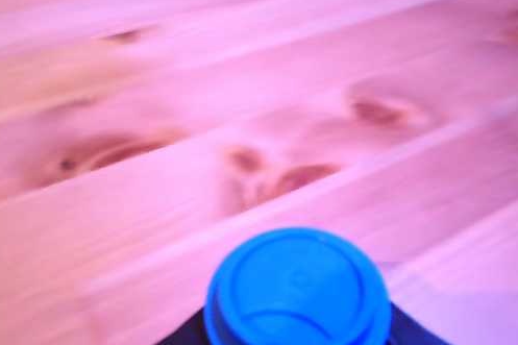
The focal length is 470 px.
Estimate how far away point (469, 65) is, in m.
0.250
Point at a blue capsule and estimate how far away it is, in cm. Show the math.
Location: (297, 309)
Edges: (205, 309), (391, 315)
Span in the image = √((391 - 205)² + (315 - 309)²) = 186 px
Real span ≈ 3.5 cm
Depth = focal length · real span / span in the image = 470 · 3.5 / 186 = 8.8 cm
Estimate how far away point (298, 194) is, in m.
0.181
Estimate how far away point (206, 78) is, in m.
0.228
